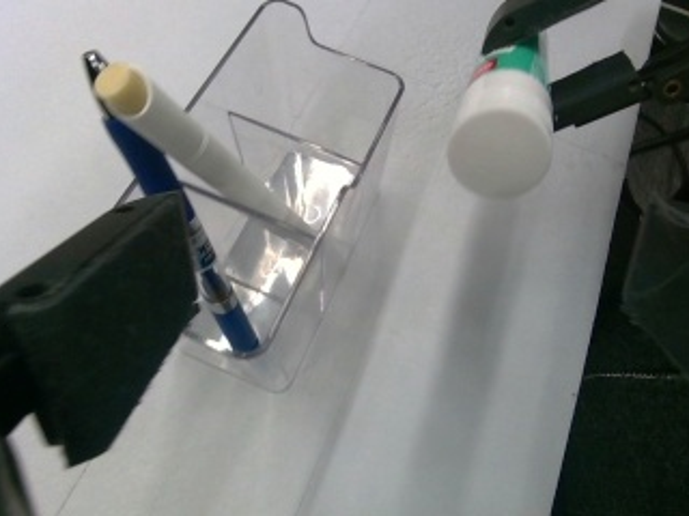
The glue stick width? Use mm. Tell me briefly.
Just about 24 millimetres.
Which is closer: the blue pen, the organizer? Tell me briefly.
The blue pen, by the look of it.
